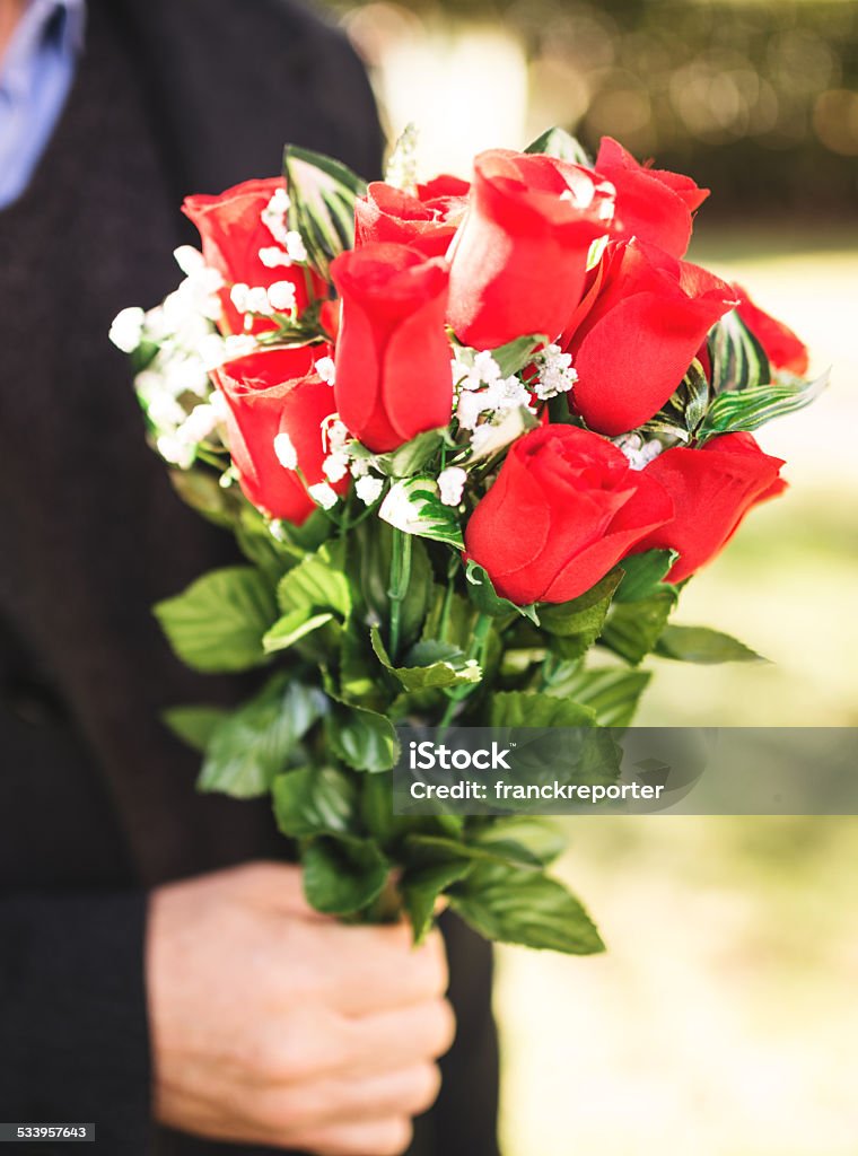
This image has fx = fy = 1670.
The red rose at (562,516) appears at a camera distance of 22.5 inches.
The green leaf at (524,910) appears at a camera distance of 29.1 inches.
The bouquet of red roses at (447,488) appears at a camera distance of 23.1 inches.
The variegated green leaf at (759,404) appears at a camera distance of 24.2 inches.
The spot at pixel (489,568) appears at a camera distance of 23.7 inches.
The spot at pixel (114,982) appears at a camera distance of 31.7 inches.
